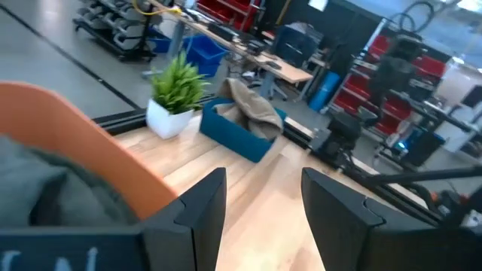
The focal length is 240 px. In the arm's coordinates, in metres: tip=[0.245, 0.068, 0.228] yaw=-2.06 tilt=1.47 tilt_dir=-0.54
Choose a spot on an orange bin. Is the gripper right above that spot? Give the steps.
Orange bin: at (42, 121)
Spot straight below the gripper: below the picture
Offset right in the picture ≈ -0.210 m
Offset up in the picture ≈ 0.179 m
Picture right, in the arm's axes = (cos(yaw), sin(yaw)) = (cos(-2.06), sin(-2.06)) = (-0.470, -0.883)
Picture up, in the arm's axes = (-sin(yaw), cos(yaw)) = (0.883, -0.470)
Move = offset right × picture right + offset up × picture up = -0.210 × (-0.470, -0.883) + 0.179 × (0.883, -0.470) = (0.257, 0.101) m
Target = tip + move = (0.245, 0.068) + (0.257, 0.101) = (0.502, 0.169) m
Length of the move = √(0.257² + 0.101²) = 0.276 m
Lined up (within 0.02 m)? 0.276 ≥ 0.02, so no
